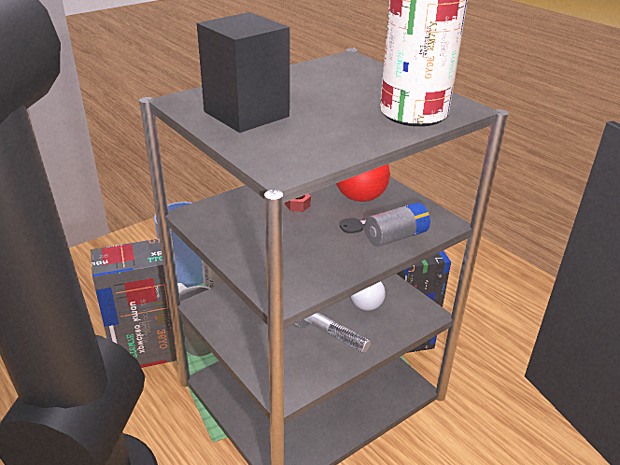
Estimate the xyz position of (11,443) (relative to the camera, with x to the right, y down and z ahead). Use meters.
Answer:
(-0.279, 0.198, 0.572)

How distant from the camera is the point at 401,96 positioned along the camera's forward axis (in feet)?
1.863

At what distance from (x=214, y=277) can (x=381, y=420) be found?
0.998ft

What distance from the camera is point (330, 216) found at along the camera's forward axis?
2.302 feet

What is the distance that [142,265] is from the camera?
78.9 cm

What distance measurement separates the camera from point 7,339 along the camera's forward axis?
51.5 cm

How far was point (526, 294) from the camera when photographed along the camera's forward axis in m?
1.035

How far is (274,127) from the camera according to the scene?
57.6 cm

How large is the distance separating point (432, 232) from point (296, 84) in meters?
0.216

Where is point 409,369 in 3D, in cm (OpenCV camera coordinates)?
(14.0, 19.3, 87.5)

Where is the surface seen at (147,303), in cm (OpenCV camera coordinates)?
(-21.6, 9.5, 81.8)

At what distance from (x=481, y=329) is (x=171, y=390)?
475 millimetres

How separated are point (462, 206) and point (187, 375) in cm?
202.2

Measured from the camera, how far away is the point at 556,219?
2597 millimetres

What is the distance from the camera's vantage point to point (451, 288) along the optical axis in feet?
3.422

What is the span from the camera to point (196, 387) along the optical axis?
837 millimetres

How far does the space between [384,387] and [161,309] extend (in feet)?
1.051
